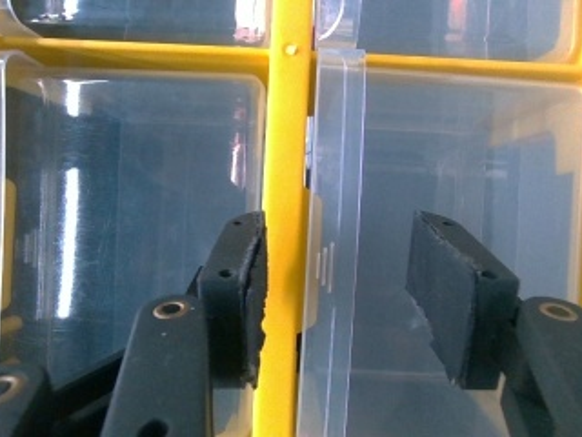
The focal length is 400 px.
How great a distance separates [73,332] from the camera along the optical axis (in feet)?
0.37

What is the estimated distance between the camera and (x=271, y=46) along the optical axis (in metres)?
0.11

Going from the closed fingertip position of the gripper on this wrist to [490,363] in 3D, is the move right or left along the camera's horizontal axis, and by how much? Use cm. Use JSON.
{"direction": "right", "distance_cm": 2.4}

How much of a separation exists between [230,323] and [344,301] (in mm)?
45

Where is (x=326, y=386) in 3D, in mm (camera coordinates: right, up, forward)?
(10, -48, 111)

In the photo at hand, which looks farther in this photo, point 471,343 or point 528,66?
point 528,66

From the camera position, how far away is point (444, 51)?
0.12 meters

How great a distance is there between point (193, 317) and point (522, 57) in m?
0.12

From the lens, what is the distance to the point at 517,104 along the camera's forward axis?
0.386ft

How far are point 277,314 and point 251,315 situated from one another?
0.04 meters

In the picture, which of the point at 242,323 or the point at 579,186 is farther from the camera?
the point at 579,186

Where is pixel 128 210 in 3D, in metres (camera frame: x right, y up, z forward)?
(-0.052, 0.003, 0.128)

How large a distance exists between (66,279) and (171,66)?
0.07 metres

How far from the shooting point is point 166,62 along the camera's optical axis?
0.12m

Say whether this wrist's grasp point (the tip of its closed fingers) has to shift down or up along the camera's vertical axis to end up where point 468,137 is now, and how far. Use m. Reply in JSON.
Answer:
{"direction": "up", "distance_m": 0.032}

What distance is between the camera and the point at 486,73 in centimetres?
11.6

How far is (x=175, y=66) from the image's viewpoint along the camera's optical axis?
0.392 feet

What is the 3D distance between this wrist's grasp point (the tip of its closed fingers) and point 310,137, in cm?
3.1

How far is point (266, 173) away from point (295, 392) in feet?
0.21

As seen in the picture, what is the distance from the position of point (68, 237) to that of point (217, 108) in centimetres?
6.3

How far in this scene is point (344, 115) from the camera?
11.0 cm

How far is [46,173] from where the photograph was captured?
0.12m

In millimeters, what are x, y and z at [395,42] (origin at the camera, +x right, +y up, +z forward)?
(32, 54, 119)

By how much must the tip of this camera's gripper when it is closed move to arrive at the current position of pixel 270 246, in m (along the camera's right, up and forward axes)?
(-0.020, -0.002, 0.002)
